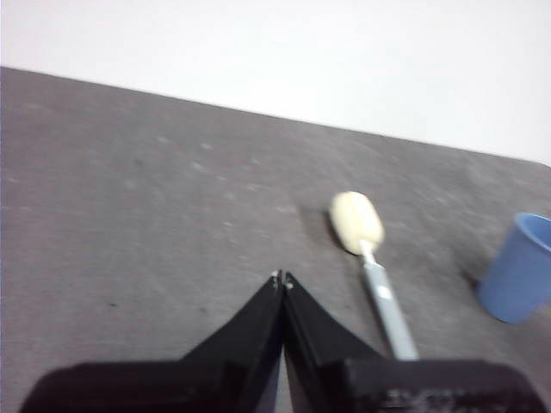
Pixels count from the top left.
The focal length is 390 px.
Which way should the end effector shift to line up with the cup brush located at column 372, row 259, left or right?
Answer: right
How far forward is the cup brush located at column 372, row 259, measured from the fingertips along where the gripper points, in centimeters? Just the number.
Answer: 28.7
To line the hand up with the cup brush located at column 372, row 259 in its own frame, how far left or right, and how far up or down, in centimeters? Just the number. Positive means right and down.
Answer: (10.1, 13.8)
